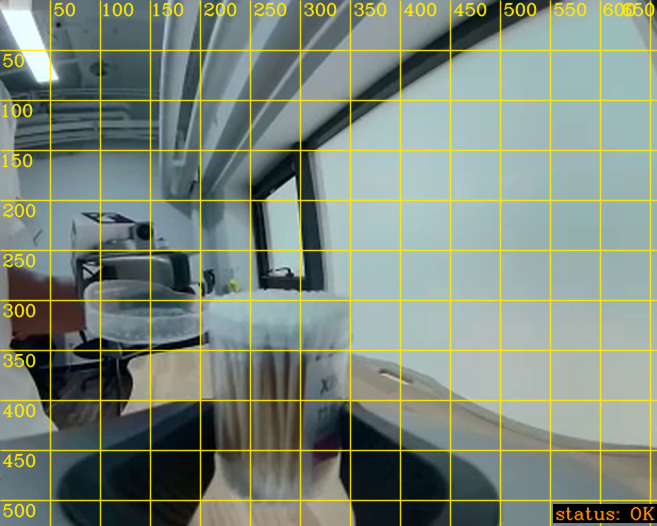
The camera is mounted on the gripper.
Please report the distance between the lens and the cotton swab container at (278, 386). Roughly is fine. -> 0.07 metres, roughly.
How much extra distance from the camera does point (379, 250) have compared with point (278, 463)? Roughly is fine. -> Point (379, 250) is 1.16 metres farther back.
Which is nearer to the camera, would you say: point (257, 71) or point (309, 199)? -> Point (257, 71).
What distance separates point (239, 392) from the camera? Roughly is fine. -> The camera is 0.07 metres from point (239, 392).
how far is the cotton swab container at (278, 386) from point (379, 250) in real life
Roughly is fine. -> I'd say 1.20 metres.
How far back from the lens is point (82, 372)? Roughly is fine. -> The camera is 1.92 metres from point (82, 372).
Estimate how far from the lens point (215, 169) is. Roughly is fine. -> I'd estimate 2.22 metres.
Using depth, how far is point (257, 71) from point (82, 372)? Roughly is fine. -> roughly 3.18 metres
